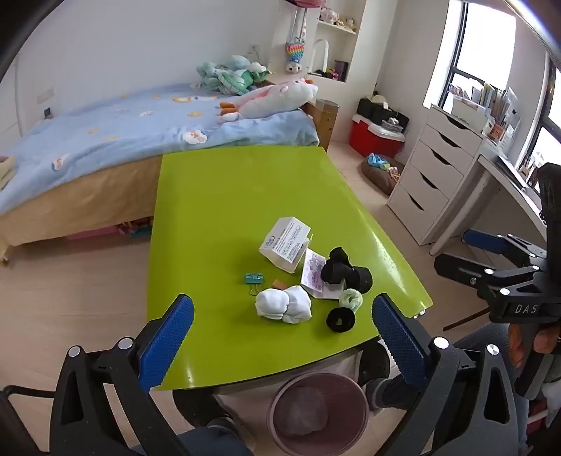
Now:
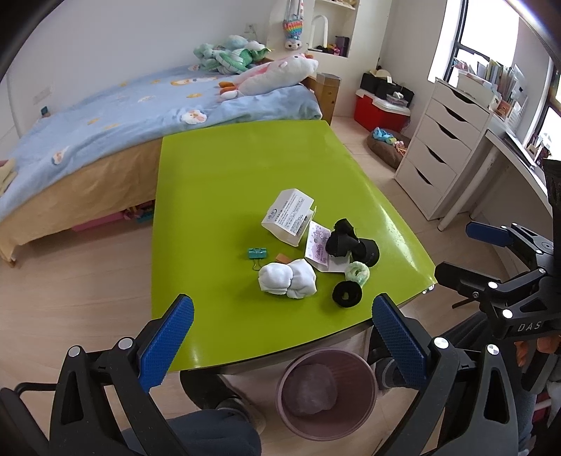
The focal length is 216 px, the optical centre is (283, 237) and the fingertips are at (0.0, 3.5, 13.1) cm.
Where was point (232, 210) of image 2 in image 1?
[229, 234]
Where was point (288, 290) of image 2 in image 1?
[284, 316]
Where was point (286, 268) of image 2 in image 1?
[283, 294]
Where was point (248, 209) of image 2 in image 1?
[245, 234]
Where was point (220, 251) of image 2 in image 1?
[216, 274]
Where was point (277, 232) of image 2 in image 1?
[273, 259]
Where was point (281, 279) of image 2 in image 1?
[277, 305]
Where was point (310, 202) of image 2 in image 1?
[306, 231]
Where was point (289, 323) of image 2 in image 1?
[284, 347]
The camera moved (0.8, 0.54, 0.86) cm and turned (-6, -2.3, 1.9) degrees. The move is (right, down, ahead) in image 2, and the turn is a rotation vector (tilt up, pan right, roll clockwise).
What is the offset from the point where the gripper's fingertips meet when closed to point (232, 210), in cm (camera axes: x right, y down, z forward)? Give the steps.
Match in image 1: (229, 234)
Lens distortion: small
Corrected for the turn = (229, 234) rotated by (6, 2.3, -1.9) degrees = (237, 213)
Shift in x = 237 - 232 = 5 px, too small to triangulate
Depth by eye ≈ 35.4 cm
Right of the camera ≈ -8.5 cm
Down from the camera ≈ -4.6 cm
Offset = (right, down, depth) - fingertips = (-8.5, -4.6, 35.4) - (0.0, 3.5, 13.1) = (-8.5, -8.1, 22.3) cm
Between the fingers? no
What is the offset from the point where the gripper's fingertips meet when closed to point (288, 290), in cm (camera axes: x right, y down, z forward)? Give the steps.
Match in image 1: (284, 316)
Lens distortion: small
Corrected for the turn = (284, 316) rotated by (6, 2.3, -1.9) degrees = (295, 291)
Shift in x = 295 - 288 = 7 px, too small to triangulate
Depth by eye ≈ 26.2 cm
Right of the camera ≈ 0.6 cm
Down from the camera ≈ 6.6 cm
Offset = (right, down, depth) - fingertips = (0.6, 6.6, 26.2) - (0.0, 3.5, 13.1) = (0.6, 3.1, 13.1) cm
Between the fingers? no
